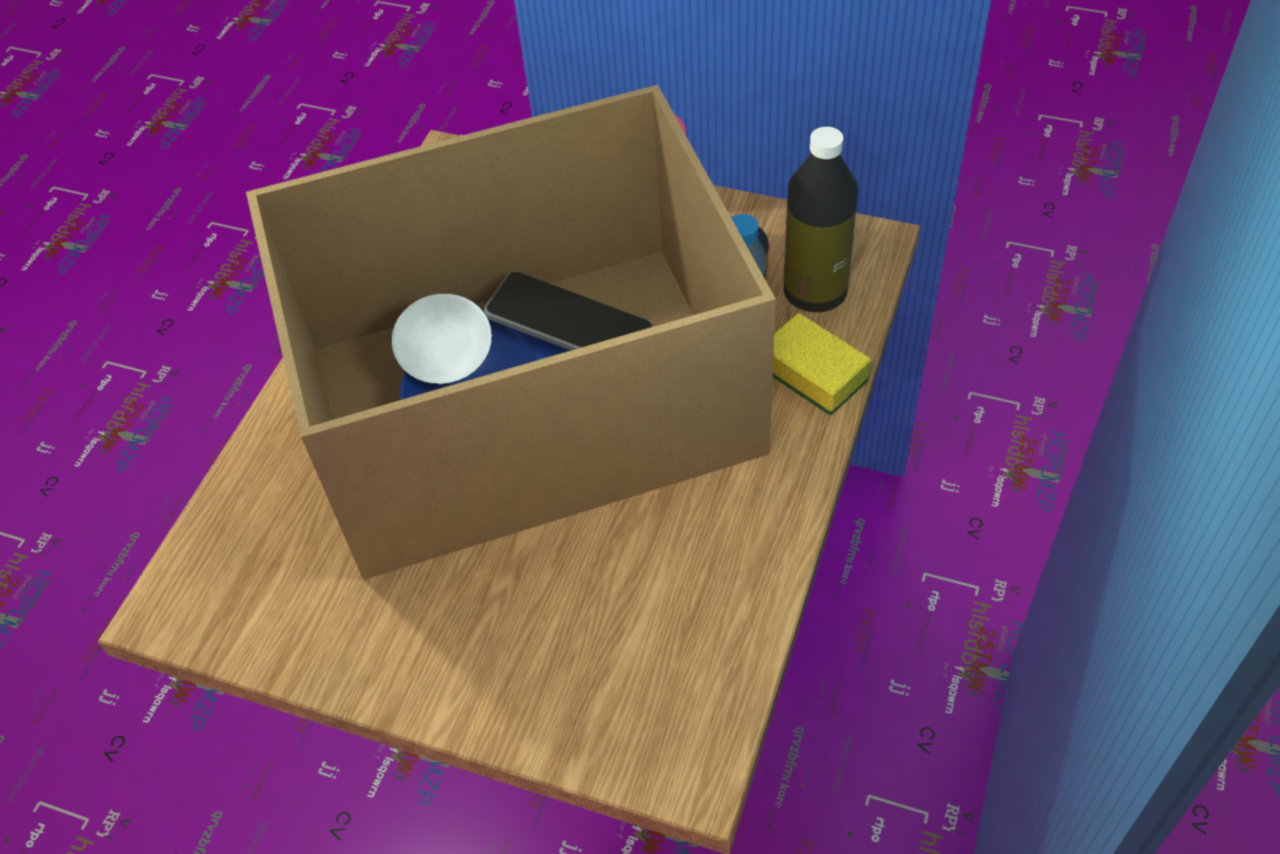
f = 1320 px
The distance from the bottle @ (x=820, y=226) to the bowl @ (x=441, y=338) is 0.4 metres.
Measured point to point, the sponge @ (x=818, y=364) and the phone @ (x=558, y=313) are 0.3 metres apart.
